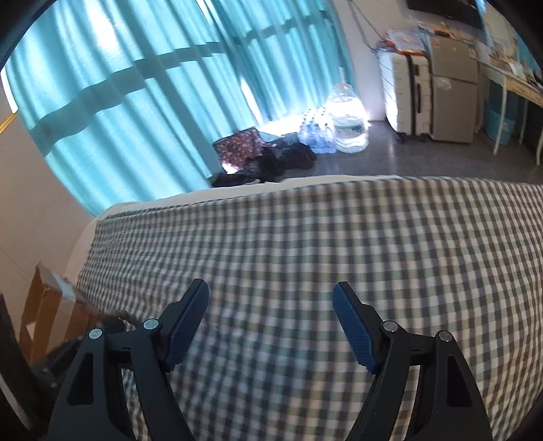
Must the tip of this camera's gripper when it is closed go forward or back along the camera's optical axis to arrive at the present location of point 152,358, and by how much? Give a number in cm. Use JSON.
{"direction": "back", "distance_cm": 7.6}

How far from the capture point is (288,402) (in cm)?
15.3

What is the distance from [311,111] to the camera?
4.412 ft

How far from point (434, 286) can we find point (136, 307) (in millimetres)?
433

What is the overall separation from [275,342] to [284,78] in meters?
1.74

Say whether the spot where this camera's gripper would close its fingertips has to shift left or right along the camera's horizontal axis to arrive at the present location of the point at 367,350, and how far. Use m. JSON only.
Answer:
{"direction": "right", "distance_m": 0.038}

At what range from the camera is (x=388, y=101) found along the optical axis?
3.643ft

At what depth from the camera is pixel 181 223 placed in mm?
354

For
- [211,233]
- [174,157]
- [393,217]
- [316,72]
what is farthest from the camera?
[316,72]

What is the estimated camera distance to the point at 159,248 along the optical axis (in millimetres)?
349

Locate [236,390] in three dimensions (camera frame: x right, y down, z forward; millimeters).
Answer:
(-37, 184, 176)

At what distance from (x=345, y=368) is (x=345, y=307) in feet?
0.41

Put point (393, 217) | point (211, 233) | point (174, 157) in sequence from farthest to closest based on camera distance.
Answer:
point (174, 157), point (211, 233), point (393, 217)

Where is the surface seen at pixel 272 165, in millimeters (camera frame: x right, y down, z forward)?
(18, -356, 1227)

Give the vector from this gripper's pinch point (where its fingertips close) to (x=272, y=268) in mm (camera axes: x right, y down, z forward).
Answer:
(3, 19, 131)

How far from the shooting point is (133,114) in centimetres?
67.1

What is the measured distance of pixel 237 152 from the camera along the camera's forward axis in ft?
4.43

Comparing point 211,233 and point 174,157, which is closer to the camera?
point 211,233

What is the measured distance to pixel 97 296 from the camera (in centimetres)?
33.0

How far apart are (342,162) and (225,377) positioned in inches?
49.05

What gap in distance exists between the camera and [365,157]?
3.781 feet

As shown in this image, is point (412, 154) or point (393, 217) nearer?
point (393, 217)

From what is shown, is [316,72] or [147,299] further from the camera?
[316,72]

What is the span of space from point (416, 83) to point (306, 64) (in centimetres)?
83.3

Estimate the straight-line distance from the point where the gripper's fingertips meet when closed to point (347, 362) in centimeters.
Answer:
13.0

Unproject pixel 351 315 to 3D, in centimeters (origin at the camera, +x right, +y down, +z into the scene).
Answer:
(3.9, 4.4, 8.8)

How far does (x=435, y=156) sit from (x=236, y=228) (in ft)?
4.44
